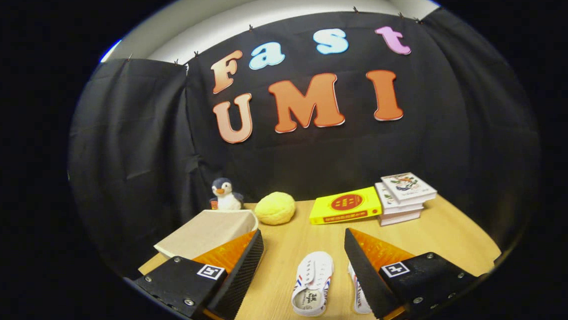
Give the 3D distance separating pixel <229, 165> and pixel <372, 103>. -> A straight line from pixel <229, 165> to pixel <372, 103> would be 37.4 in long.
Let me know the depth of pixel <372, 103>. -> In this image, the depth of pixel <372, 103> is roughly 26.9 in.
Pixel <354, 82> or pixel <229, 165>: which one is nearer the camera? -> Measured from the camera, the closer of pixel <354, 82> and pixel <229, 165> is pixel <354, 82>.
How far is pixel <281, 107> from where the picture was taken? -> The z-distance from the camera to pixel <281, 107> is 33.0 in.
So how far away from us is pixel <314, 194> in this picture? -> The range from the camera to pixel <314, 194> is 34.8 in.
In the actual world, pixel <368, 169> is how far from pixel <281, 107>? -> The distance separating pixel <368, 169> and pixel <281, 107> is roughly 23.3 in.
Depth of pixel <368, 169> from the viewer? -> The distance between the lens and pixel <368, 169> is 29.9 in.
